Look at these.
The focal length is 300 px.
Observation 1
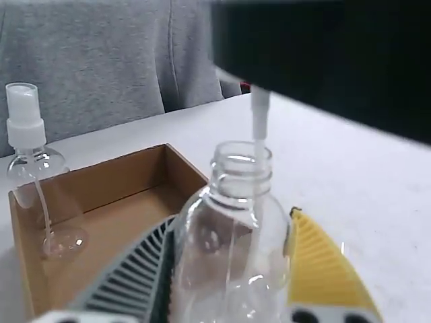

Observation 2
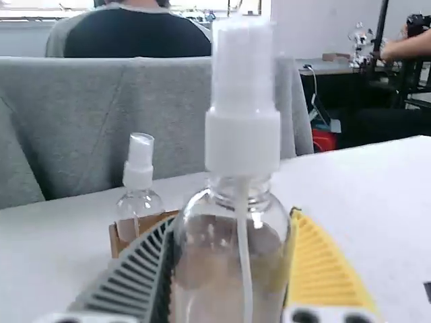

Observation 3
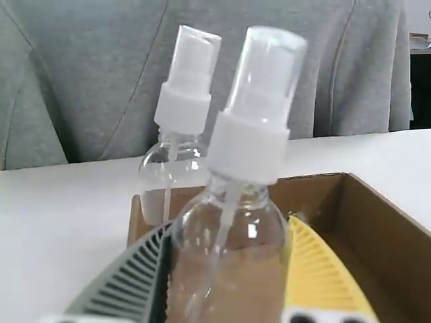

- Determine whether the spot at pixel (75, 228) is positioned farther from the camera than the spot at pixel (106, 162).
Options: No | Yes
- No
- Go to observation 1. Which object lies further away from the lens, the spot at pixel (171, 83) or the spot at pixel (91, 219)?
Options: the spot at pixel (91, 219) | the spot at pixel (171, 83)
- the spot at pixel (171, 83)
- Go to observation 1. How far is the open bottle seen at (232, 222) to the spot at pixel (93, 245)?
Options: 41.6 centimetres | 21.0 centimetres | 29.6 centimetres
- 21.0 centimetres
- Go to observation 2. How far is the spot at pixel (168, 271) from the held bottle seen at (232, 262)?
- 2.1 centimetres
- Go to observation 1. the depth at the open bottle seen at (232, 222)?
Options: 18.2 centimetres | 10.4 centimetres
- 10.4 centimetres
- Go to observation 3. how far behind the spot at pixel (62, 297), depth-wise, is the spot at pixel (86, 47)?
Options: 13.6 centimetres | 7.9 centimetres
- 13.6 centimetres
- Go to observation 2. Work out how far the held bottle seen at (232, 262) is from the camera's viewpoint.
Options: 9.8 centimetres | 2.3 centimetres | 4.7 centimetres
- 9.8 centimetres
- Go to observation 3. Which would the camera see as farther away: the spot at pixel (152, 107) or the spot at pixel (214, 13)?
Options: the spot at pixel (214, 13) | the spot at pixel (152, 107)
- the spot at pixel (152, 107)
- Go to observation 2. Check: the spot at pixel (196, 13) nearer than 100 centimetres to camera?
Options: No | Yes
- No
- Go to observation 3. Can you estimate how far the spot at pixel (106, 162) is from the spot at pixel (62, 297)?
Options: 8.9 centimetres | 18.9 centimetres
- 18.9 centimetres
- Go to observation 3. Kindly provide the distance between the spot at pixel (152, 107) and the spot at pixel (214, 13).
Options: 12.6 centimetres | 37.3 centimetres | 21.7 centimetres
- 12.6 centimetres
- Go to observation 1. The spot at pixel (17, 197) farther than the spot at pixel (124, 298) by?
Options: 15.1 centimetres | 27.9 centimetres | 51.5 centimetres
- 15.1 centimetres
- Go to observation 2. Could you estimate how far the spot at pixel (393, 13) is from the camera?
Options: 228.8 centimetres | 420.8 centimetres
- 228.8 centimetres
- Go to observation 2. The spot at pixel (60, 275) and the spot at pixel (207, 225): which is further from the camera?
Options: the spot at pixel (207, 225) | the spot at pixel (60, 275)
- the spot at pixel (60, 275)
